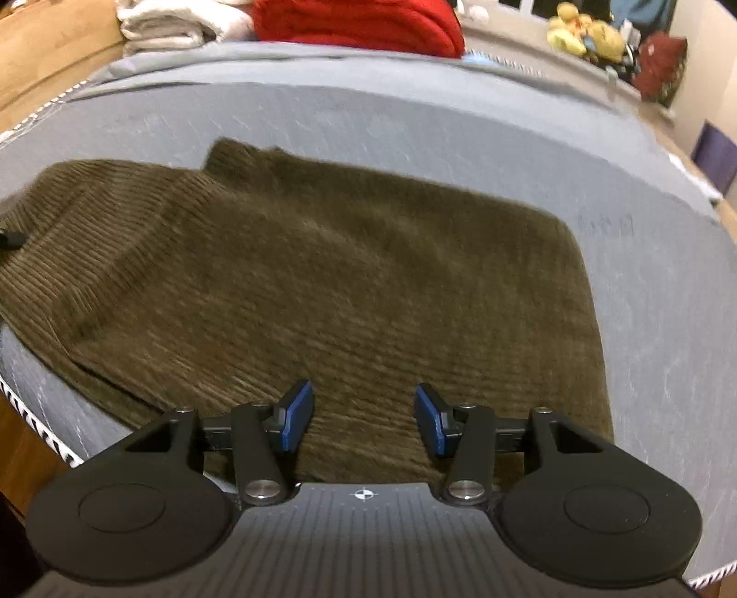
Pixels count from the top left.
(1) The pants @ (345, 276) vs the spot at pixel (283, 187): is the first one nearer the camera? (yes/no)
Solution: yes
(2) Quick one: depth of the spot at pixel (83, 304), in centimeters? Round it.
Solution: 18 cm
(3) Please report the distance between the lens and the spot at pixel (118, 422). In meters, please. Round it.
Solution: 0.16 m
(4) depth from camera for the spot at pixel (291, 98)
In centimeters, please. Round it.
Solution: 48 cm
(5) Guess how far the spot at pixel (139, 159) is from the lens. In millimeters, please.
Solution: 349 mm
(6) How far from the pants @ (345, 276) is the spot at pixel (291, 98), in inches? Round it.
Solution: 17 in
